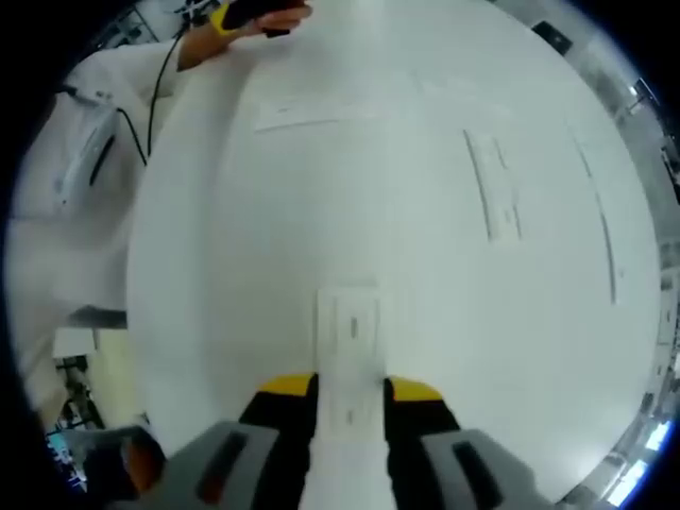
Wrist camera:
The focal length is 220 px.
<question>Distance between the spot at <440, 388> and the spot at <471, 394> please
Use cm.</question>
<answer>3 cm.</answer>
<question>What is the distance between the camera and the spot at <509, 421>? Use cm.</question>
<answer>12 cm.</answer>
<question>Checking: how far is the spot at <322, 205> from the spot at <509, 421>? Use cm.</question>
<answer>23 cm.</answer>
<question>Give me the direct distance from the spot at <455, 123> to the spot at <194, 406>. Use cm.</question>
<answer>33 cm.</answer>
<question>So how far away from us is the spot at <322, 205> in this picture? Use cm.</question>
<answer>14 cm.</answer>
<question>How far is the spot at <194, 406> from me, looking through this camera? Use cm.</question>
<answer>13 cm.</answer>
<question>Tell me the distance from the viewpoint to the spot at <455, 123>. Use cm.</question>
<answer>15 cm.</answer>
